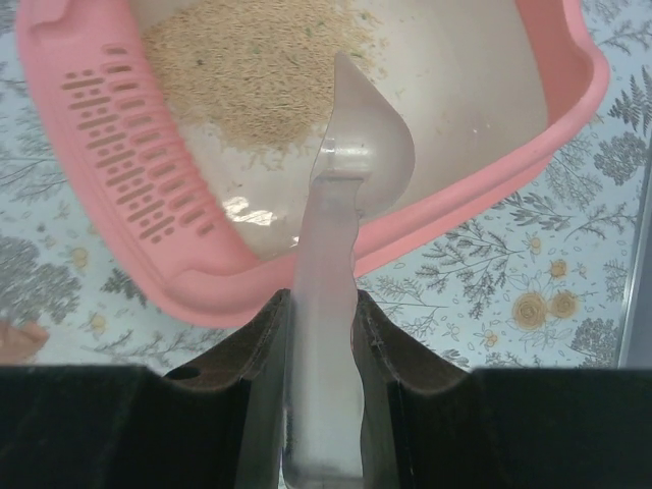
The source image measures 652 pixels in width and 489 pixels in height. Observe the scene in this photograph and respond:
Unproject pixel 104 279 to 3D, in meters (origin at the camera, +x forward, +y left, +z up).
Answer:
(0.342, 0.191, -0.026)

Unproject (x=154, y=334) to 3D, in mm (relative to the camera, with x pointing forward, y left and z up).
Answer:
(350, 151, -75)

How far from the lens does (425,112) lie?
1.270 ft

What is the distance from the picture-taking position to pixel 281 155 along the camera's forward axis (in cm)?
36.3

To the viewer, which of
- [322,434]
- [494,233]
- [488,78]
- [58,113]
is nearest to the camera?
[322,434]

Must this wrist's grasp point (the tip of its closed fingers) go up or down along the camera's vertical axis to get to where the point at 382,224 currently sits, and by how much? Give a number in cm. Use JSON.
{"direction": "up", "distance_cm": 3.4}

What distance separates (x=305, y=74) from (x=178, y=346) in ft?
0.883

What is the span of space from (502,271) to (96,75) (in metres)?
0.388

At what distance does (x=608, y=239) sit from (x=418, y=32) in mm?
300

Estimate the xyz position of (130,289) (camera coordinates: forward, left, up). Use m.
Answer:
(0.346, 0.170, -0.036)

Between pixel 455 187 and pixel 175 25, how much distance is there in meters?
0.275

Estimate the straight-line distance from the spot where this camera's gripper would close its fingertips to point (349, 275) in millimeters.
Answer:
17

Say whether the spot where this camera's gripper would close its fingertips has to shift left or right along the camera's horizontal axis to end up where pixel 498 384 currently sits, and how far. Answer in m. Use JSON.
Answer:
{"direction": "right", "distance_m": 0.016}

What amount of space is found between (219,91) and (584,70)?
27.6 centimetres

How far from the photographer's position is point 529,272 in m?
0.414

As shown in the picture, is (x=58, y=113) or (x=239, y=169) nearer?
(x=58, y=113)

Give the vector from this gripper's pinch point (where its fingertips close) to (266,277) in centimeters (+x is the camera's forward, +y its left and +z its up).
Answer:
(11.2, 3.8, 0.0)

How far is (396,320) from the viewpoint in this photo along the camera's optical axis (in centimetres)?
38.9

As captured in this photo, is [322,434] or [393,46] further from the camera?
[393,46]

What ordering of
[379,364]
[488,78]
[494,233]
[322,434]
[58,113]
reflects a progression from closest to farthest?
[379,364] < [322,434] < [58,113] < [488,78] < [494,233]

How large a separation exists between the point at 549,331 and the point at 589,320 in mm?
50

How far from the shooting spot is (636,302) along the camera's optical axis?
443 mm

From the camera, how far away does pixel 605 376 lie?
34 millimetres

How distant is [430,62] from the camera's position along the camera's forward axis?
15.12 inches

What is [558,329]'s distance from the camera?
0.421m

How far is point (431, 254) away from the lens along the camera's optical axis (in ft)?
1.294

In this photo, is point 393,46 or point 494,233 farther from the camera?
point 494,233
